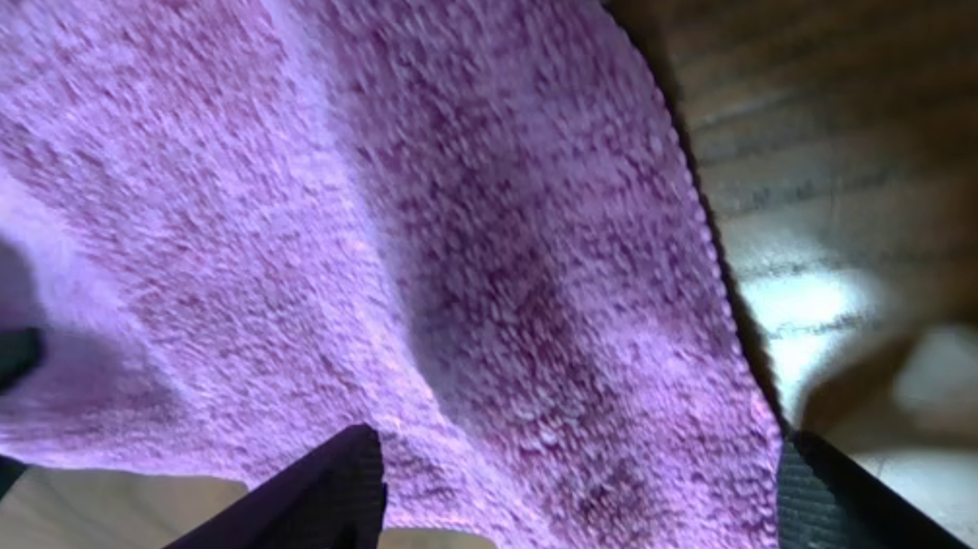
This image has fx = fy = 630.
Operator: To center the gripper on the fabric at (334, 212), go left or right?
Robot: Left
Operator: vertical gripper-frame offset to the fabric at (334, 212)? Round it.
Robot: Up 3 cm
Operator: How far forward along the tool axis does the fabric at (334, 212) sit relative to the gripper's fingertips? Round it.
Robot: 4 cm
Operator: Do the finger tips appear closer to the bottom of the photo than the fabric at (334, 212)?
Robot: Yes
